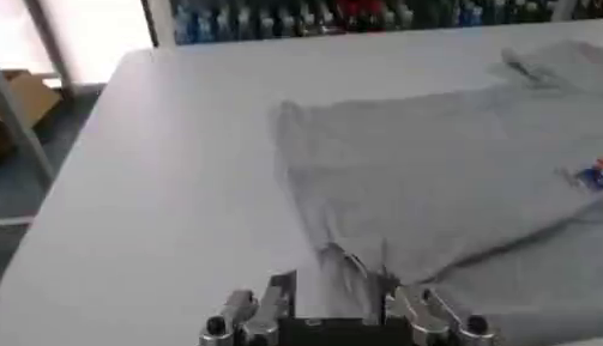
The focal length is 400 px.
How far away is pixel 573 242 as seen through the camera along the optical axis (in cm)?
31.5

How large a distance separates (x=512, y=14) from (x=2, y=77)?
1632mm

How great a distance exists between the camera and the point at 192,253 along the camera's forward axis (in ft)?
1.052

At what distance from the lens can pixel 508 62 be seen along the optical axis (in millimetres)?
581

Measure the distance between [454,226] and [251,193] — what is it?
0.185m

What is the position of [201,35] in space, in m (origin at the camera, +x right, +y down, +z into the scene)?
(-0.337, -0.467, 1.363)

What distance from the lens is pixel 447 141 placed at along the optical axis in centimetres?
43.0

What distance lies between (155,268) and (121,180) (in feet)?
0.420

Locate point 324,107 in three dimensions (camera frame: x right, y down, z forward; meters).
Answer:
(0.029, -0.082, 0.495)

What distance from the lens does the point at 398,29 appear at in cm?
145.7

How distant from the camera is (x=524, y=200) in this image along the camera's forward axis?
1.158 ft

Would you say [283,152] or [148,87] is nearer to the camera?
[283,152]

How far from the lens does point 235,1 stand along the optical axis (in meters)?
1.475

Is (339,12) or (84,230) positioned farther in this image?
(339,12)

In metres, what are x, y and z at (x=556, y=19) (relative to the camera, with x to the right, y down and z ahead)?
(0.857, -0.514, 1.313)

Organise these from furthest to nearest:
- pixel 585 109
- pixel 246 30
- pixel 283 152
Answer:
pixel 246 30, pixel 585 109, pixel 283 152

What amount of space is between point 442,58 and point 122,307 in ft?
1.778

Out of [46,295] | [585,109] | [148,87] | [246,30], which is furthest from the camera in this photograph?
[246,30]

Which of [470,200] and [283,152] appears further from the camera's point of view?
[283,152]

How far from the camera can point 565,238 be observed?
1.043 feet

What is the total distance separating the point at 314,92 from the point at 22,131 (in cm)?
89.1

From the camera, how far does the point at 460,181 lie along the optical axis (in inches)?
14.94

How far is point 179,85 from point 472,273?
43.9 centimetres
